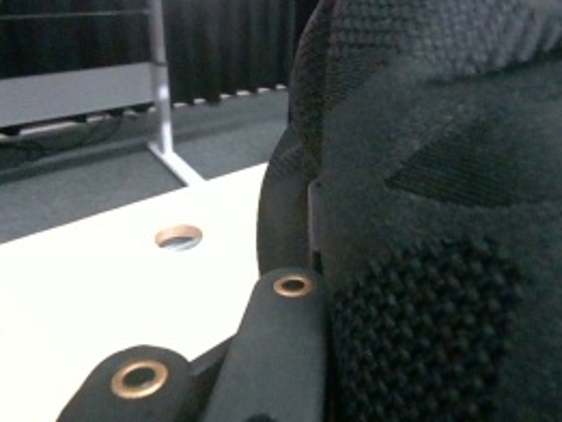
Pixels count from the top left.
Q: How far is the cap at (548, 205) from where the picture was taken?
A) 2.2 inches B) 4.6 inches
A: A
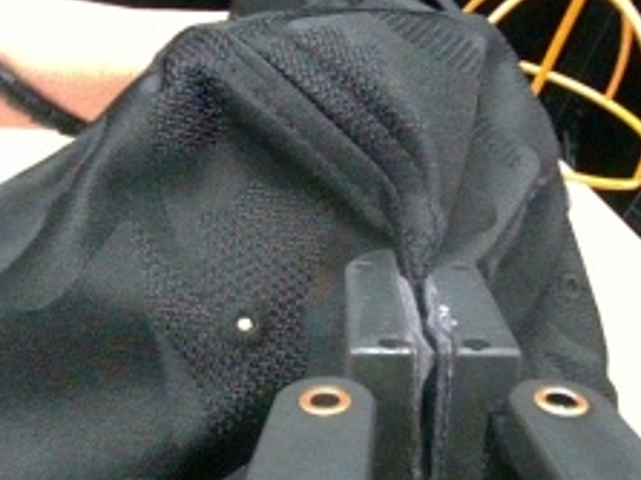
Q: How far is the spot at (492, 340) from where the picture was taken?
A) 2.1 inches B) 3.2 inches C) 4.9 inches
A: B
